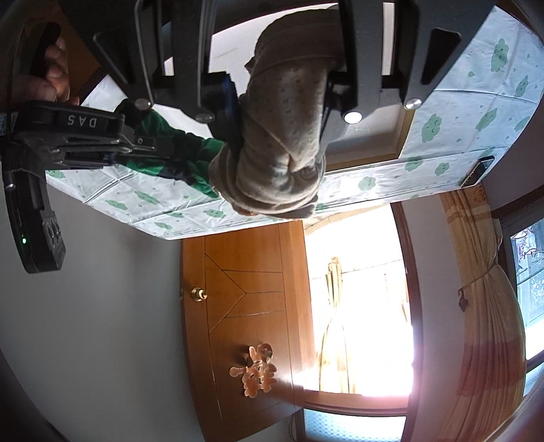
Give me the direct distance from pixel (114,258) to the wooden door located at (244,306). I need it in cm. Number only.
66.7

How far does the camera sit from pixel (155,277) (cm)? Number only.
76.3

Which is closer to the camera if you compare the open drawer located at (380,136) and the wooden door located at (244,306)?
open drawer

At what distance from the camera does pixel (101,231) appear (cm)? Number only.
62.9

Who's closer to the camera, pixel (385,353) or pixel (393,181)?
pixel (393,181)

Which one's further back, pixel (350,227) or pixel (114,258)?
pixel (350,227)

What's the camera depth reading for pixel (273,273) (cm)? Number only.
120.7

